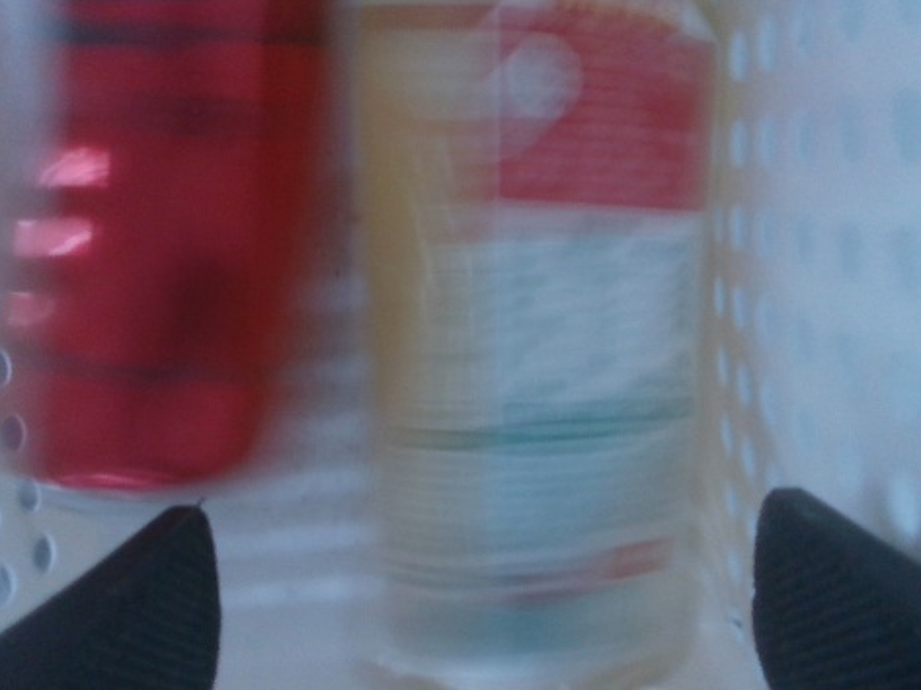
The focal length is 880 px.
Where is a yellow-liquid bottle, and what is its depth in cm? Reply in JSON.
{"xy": [543, 322], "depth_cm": 18.9}
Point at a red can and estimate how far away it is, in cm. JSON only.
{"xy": [151, 242], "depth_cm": 18.4}
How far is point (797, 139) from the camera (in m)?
0.170
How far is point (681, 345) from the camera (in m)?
0.208
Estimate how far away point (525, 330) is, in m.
0.189
